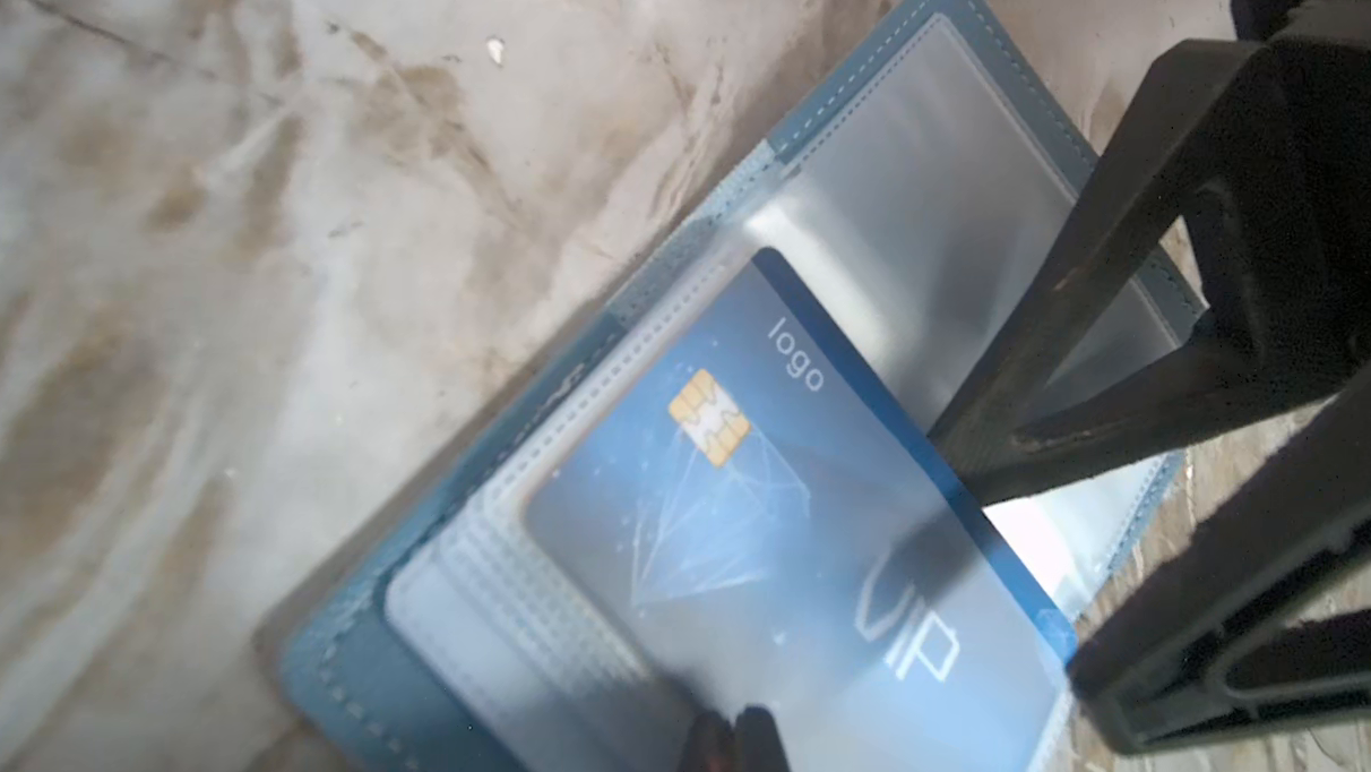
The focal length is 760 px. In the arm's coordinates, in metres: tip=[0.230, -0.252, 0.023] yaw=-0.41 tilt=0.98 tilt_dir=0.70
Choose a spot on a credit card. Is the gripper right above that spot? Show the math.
Credit card: at (786, 554)
Going straight down, the gripper lands at: (691, 743)
Offset right in the image ≈ 0.007 m
Offset up in the image ≈ 0.022 m
Image right, in the arm's axes = (cos(yaw), sin(yaw)) = (cos(-0.41), sin(-0.41)) = (0.917, -0.399)
Image up, in the arm's axes = (-sin(yaw), cos(yaw)) = (0.399, 0.917)
Move = offset right × image right + offset up × image up = 0.007 × (0.917, -0.399) + 0.022 × (0.399, 0.917) = (0.015, 0.017) m
New position = tip + move = (0.230, -0.252) + (0.015, 0.017) = (0.245, -0.235) m
Distance to move = √(0.015² + 0.017²) = 0.023 m
Lined up (within 0.02 m)? 0.023 ≥ 0.02, so no
